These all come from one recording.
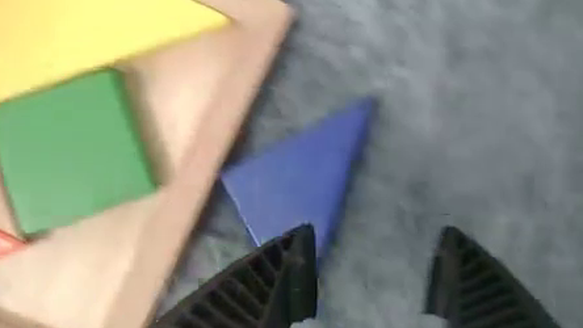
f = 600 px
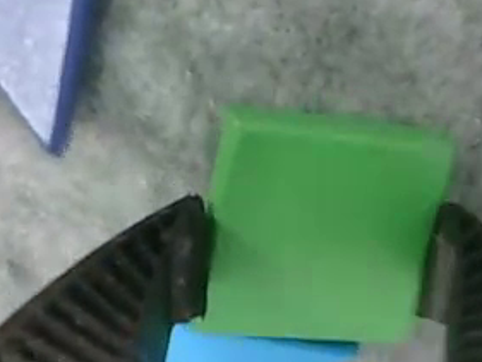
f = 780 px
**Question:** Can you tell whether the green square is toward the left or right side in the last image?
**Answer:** right

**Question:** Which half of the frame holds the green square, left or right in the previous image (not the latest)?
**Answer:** left

